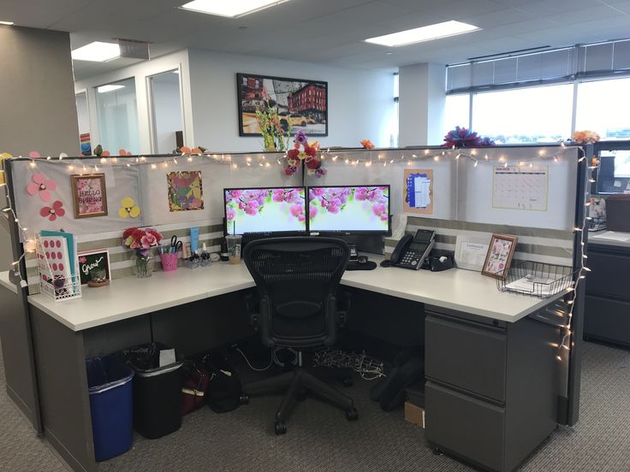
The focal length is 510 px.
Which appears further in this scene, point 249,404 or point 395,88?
point 395,88

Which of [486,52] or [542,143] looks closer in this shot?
[542,143]

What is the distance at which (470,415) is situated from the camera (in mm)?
2182

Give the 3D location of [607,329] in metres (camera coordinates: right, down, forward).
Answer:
(2.01, 0.64, 3.51)

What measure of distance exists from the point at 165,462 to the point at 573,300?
205cm

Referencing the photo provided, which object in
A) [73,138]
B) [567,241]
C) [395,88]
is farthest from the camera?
[395,88]

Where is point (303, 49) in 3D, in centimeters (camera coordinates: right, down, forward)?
(-16, -251, 686)

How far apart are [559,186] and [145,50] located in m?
5.48

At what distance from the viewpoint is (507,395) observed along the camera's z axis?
6.84ft

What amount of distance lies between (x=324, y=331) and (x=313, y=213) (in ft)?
3.02

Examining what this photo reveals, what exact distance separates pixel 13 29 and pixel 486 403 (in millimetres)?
5593

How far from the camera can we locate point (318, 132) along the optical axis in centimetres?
816

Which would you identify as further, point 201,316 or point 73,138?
point 73,138

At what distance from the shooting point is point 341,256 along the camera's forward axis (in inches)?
97.7

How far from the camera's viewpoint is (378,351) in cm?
341

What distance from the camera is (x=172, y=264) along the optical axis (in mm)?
2975

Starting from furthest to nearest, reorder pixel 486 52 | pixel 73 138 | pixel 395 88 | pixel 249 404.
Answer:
pixel 395 88
pixel 486 52
pixel 73 138
pixel 249 404

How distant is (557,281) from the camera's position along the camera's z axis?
2.37 metres

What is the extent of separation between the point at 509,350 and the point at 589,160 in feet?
3.27

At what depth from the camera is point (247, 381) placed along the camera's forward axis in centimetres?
313

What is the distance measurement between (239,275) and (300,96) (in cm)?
552

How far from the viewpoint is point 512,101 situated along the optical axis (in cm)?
816

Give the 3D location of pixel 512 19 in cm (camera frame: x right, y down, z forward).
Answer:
(216, -237, 559)
